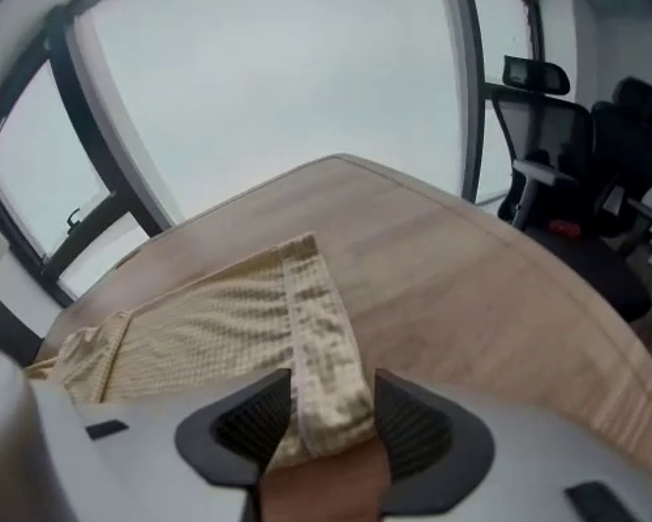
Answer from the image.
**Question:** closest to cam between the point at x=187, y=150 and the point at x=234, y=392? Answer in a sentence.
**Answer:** Between the point at x=187, y=150 and the point at x=234, y=392, the one closer to the camera is the point at x=234, y=392.

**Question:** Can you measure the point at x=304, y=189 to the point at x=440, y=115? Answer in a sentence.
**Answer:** The point at x=304, y=189 and the point at x=440, y=115 sit about 38.1 inches from each other.

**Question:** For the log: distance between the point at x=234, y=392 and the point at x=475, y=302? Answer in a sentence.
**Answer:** The point at x=475, y=302 lies at a distance from the point at x=234, y=392 of about 6.0 inches.

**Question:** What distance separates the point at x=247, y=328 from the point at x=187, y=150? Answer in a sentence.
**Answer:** The vector from the point at x=247, y=328 to the point at x=187, y=150 has a length of 32.6 inches.

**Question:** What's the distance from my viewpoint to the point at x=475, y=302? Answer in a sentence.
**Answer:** In this image, the depth of the point at x=475, y=302 is roughly 4.6 inches.

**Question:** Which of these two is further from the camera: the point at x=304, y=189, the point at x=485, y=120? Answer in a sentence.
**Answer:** Of the point at x=304, y=189 and the point at x=485, y=120, the one with the larger depth is the point at x=485, y=120.

